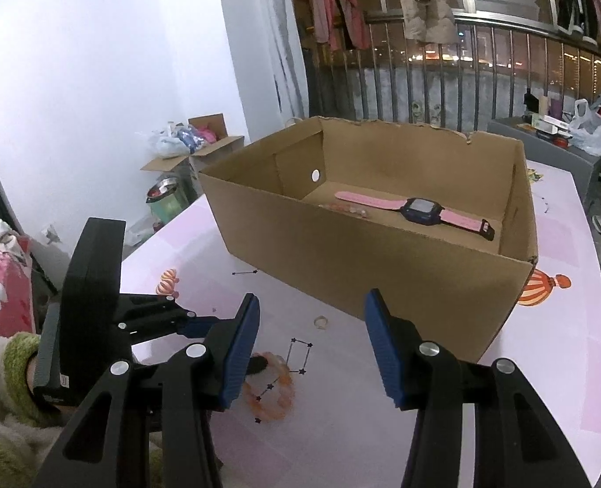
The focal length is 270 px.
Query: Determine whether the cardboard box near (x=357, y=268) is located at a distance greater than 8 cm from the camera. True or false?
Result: true
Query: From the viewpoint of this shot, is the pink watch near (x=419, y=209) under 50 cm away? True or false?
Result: true
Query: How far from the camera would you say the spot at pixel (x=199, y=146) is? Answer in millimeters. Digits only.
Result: 1280
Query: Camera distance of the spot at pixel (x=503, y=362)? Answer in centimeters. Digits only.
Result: 6.2
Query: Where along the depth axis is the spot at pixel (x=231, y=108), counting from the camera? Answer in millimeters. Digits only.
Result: 1272
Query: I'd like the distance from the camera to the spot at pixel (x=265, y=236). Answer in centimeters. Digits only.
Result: 24.6
